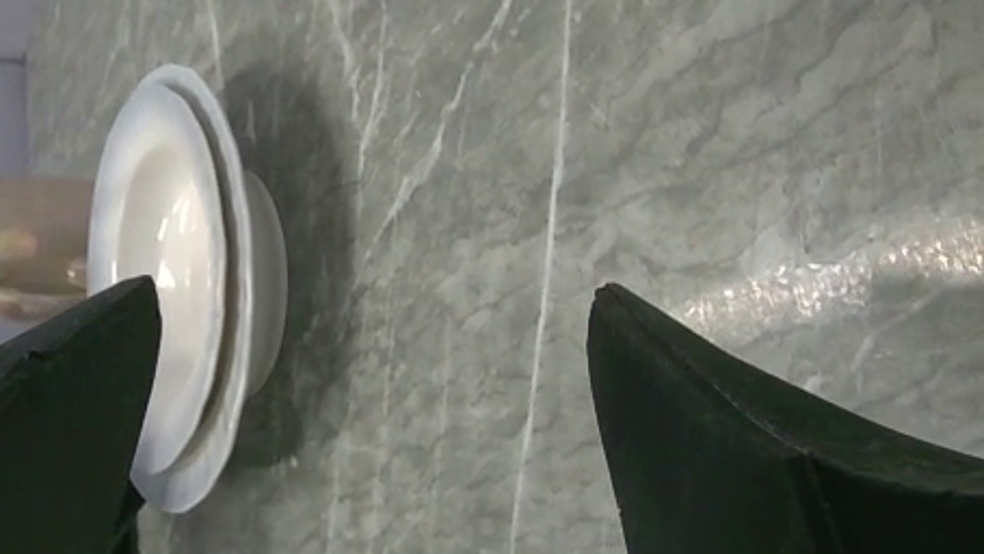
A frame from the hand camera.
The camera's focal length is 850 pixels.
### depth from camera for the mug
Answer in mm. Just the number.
515

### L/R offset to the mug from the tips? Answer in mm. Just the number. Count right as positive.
-237

